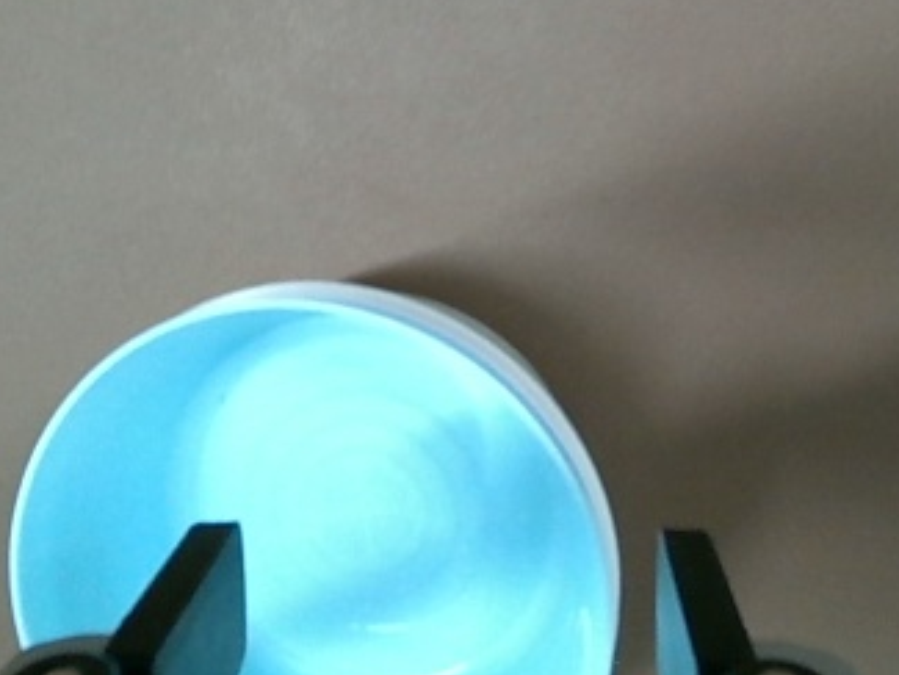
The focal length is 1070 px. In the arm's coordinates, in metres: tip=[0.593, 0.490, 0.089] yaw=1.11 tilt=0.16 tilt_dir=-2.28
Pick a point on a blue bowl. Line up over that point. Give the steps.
Blue bowl: pixel (405, 479)
Where the gripper would land: (519, 444)
Offset right in the image: about -0.026 m
Offset up in the image: about -0.009 m
Image right, in the arm's axes = (cos(yaw), sin(yaw)) = (cos(1.11), sin(1.11)) = (0.445, 0.896)
Image up, in the arm's axes = (-sin(yaw), cos(yaw)) = (-0.896, 0.445)
Move = offset right * image right + offset up * image up = -0.026 * (0.445, 0.896) + (-0.009) * (-0.896, 0.445) = (-0.004, -0.027) m
New position = tip + move = (0.593, 0.490) + (-0.004, -0.027) = (0.589, 0.463) m
Distance to move = sqrt((-0.004)^2 + (-0.027)^2) = 0.027 m
Lined up already (within 0.02 m)? 0.027 >= 0.02, so no
